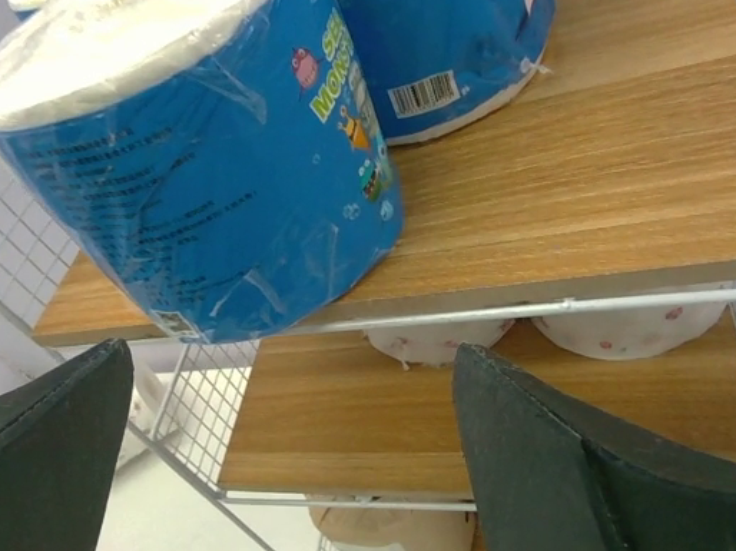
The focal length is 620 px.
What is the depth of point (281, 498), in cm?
37.2
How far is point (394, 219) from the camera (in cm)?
21.6
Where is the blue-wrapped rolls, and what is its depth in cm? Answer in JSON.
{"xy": [188, 165], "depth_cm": 16.4}
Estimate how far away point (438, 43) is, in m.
0.22
